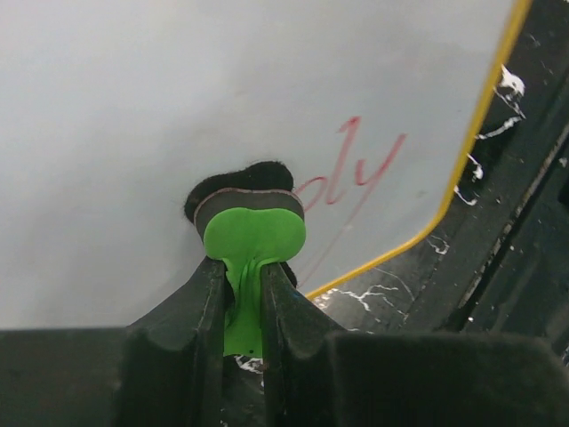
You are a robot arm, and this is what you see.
Prompt: depth from camera for the surface at (293, 326)
a: 40 mm b: 81 mm
Response: b: 81 mm

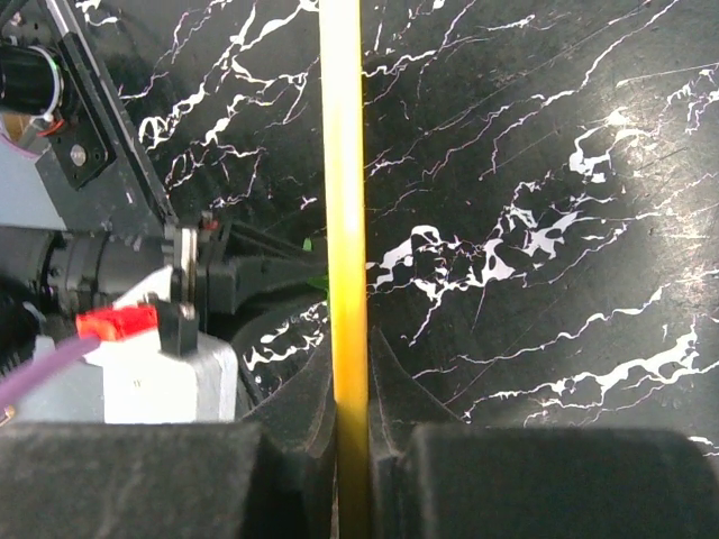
Prompt: depth from camera for the surface at (276, 276)
a: 270 mm b: 151 mm
Response: a: 270 mm

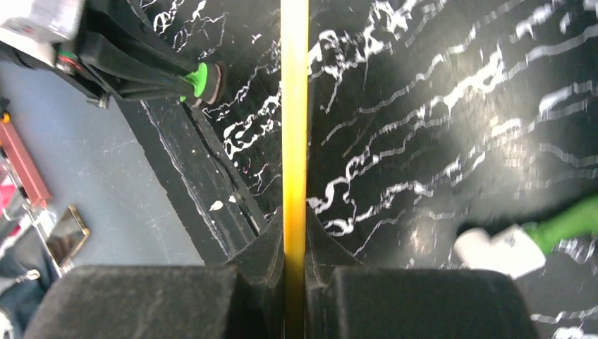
Prompt: depth from camera for the surface at (252, 65)
a: 573 mm b: 398 mm c: 277 mm d: 192 mm
Response: b: 398 mm

